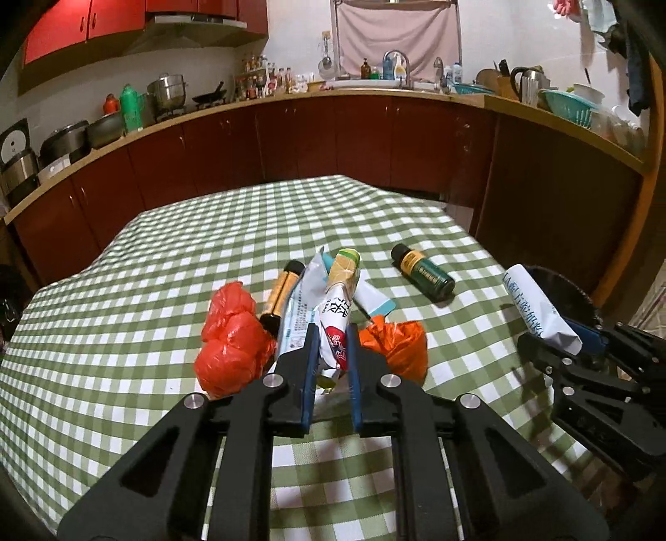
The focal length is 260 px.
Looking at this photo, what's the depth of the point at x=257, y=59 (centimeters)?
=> 167.6 cm
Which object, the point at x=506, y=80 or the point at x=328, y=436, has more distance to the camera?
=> the point at x=506, y=80
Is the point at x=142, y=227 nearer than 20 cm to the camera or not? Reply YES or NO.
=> NO
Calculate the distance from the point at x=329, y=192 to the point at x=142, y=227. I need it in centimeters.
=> 38.1 cm
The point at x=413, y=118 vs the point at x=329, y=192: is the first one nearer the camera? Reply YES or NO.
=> NO
